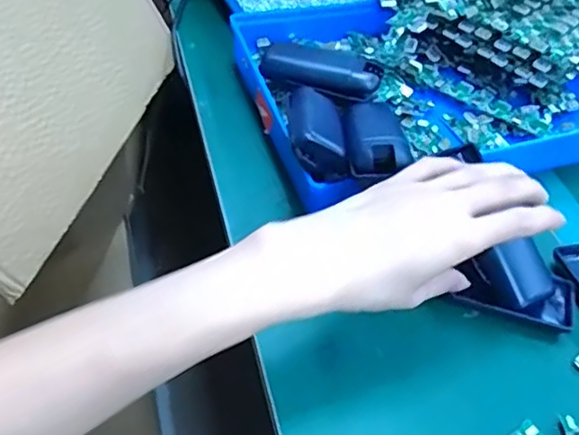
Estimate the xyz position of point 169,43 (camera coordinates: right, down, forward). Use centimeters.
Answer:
(-12.6, -18.2, 63.6)

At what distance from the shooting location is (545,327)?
415mm

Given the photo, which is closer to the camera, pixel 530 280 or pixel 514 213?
pixel 514 213

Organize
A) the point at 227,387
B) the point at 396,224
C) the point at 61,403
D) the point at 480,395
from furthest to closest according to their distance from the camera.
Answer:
the point at 227,387 > the point at 480,395 > the point at 396,224 > the point at 61,403

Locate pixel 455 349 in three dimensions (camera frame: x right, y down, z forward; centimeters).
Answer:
(11.1, 8.8, 40.5)

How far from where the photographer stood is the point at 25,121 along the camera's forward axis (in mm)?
464

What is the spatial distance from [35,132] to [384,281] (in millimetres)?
306

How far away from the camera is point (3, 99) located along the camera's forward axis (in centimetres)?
44.9

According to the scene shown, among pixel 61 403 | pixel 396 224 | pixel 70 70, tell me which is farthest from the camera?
pixel 70 70

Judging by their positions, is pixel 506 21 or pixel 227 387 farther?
pixel 227 387

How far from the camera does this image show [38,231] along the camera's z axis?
0.460 m

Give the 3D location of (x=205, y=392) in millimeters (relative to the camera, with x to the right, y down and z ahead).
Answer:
(-150, 311, 1080)

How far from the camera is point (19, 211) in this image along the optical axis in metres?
0.448

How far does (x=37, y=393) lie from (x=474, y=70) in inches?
19.24

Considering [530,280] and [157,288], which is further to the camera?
[530,280]

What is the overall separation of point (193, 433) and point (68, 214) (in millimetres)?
693

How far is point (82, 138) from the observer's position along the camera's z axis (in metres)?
0.511

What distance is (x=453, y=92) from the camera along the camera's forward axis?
0.559 m

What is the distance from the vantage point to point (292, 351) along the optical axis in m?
0.387

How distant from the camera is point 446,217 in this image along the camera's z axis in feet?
1.112

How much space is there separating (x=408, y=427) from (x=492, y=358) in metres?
0.078

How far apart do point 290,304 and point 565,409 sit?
0.195 meters

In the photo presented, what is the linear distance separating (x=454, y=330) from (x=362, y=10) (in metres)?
0.358
